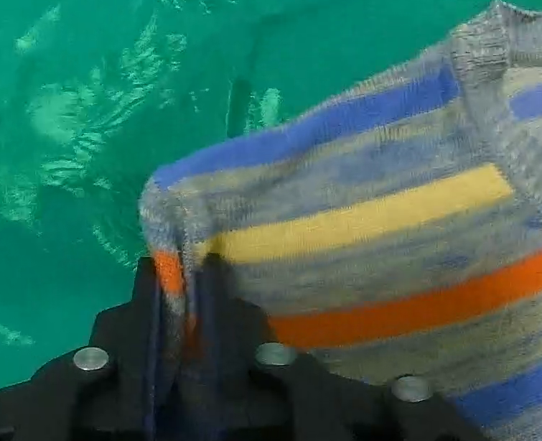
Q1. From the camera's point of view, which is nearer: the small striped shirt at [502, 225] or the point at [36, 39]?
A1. small striped shirt

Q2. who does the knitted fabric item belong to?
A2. can't tell who owns it from the photo.

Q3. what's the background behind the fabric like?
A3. it's a shiny green surface.

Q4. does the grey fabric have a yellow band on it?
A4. yes, it does

